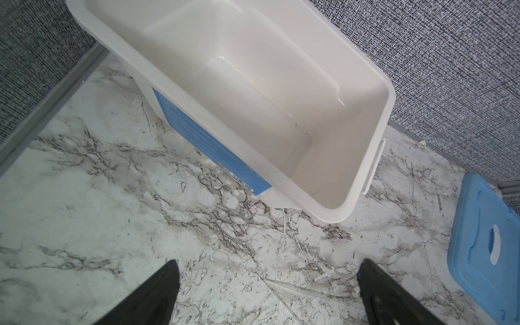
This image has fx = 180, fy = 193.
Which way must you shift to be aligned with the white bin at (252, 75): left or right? left
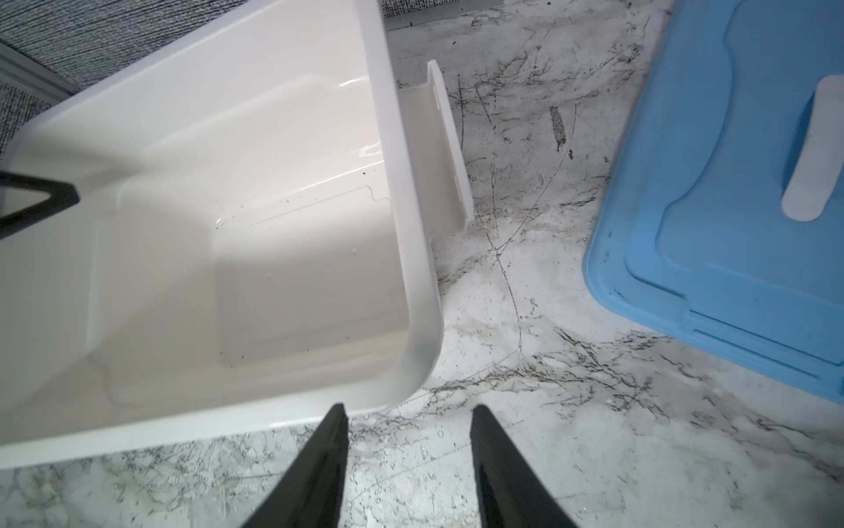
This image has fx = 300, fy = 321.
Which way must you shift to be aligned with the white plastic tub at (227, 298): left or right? left
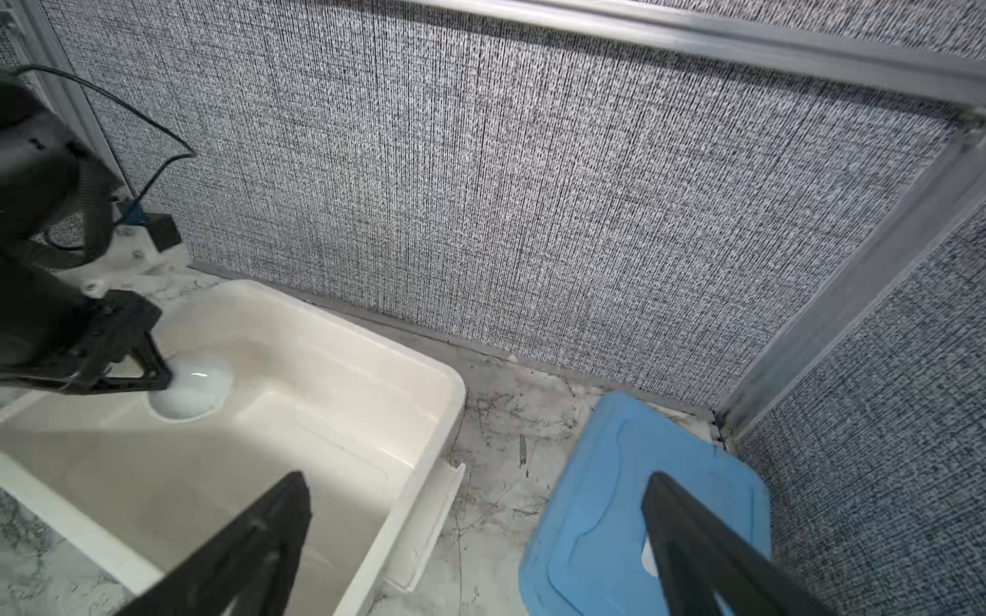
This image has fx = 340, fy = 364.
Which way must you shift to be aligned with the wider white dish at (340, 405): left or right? left
